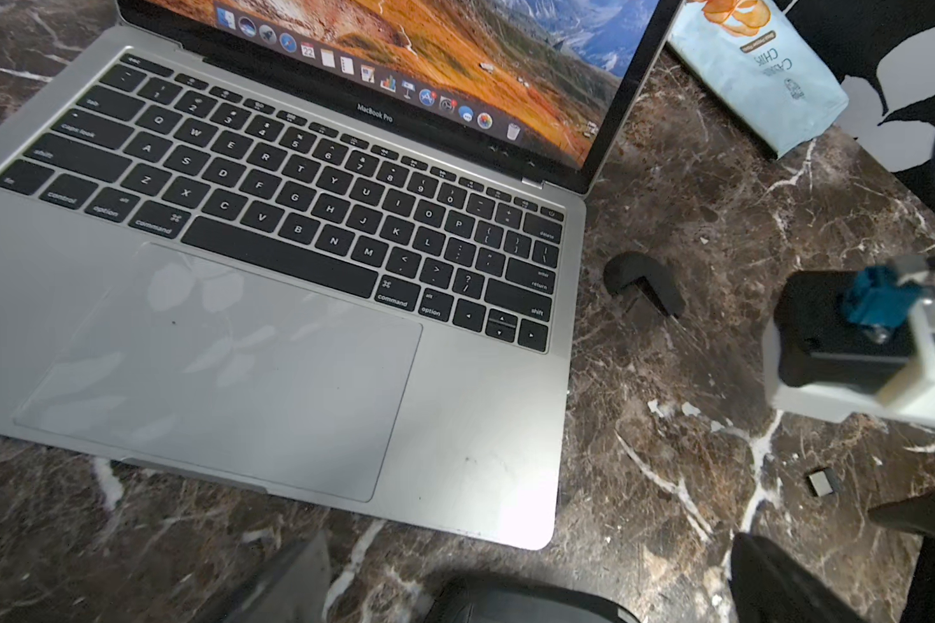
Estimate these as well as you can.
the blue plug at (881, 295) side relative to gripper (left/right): Right
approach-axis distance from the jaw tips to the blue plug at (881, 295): 41 mm
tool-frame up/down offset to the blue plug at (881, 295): 40 mm up
